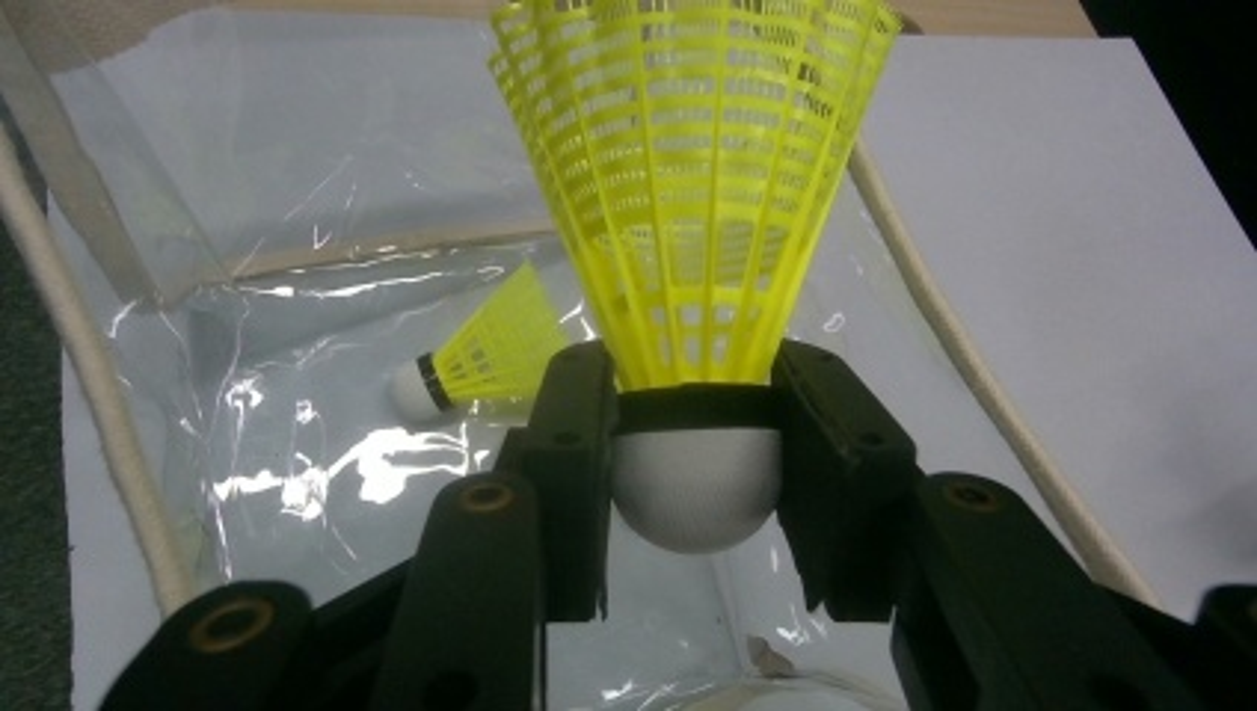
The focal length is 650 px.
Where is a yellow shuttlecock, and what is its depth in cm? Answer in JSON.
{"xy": [487, 365], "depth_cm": 27.0}
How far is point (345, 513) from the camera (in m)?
0.273
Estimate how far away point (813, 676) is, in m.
0.304
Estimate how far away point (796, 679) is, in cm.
30.1
